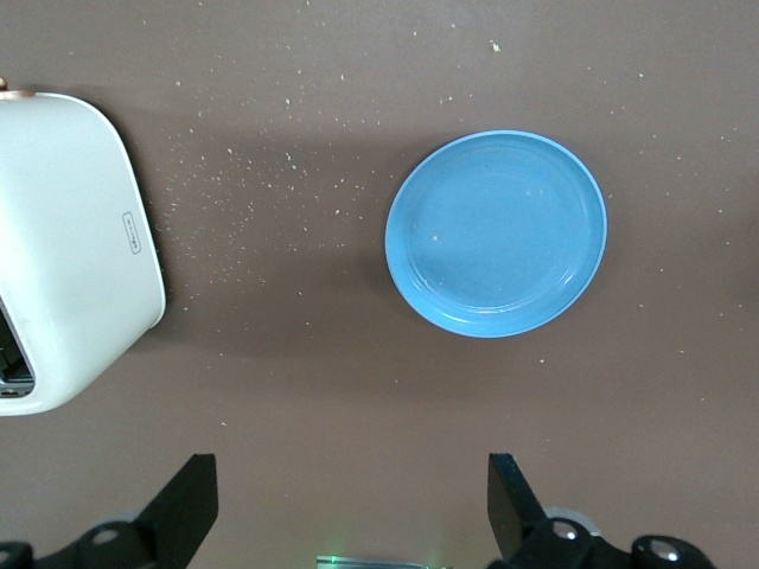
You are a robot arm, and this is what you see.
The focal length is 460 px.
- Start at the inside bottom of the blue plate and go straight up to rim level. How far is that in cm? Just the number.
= 1.7
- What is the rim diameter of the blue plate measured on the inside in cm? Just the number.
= 18.6
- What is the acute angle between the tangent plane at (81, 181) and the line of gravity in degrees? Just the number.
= 1
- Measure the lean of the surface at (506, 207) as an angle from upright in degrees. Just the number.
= 88
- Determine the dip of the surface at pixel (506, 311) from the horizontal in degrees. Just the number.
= 26
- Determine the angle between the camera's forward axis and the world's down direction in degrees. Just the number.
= 25
